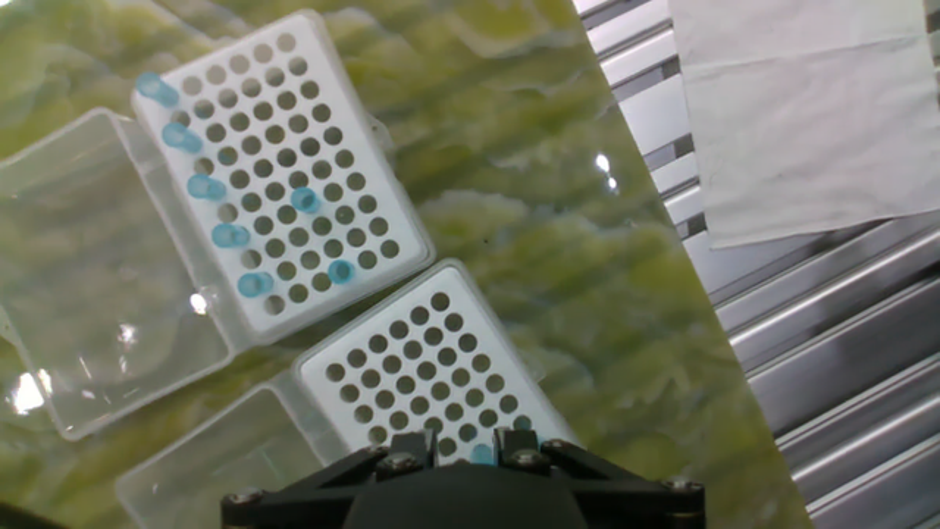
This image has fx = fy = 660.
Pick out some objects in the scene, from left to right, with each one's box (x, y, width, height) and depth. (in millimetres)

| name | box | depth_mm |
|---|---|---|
| white pipette tip box | [132, 10, 303, 334] | 279 |
| white pipette tip box | [294, 260, 280, 203] | 283 |
| white paper sheet | [671, 0, 269, 247] | 357 |

